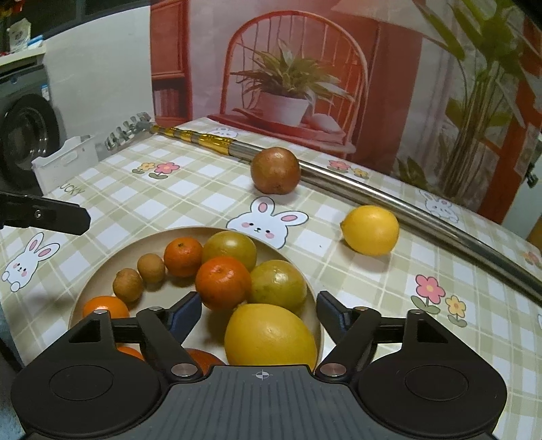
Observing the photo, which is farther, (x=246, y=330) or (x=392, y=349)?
(x=392, y=349)

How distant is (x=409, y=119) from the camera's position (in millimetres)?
499

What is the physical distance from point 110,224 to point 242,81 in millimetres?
577

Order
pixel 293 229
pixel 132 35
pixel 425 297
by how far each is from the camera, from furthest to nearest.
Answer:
1. pixel 132 35
2. pixel 293 229
3. pixel 425 297

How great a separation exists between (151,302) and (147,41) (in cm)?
133.7

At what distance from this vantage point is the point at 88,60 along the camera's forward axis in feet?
2.828

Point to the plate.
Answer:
(192, 327)

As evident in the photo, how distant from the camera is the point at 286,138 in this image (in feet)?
2.276

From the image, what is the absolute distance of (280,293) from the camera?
173mm

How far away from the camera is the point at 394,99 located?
0.488 meters

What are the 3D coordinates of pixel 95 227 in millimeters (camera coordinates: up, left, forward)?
(11, 210, 274)

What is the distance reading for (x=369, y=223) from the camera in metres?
0.240

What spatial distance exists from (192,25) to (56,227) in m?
0.782

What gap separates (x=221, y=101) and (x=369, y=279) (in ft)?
2.294

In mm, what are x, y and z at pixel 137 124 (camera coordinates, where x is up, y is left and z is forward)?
(282, 310, 544)

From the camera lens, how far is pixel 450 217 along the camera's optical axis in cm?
33.9

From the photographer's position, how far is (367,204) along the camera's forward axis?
32.8 cm

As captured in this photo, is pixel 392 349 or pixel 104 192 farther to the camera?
pixel 104 192
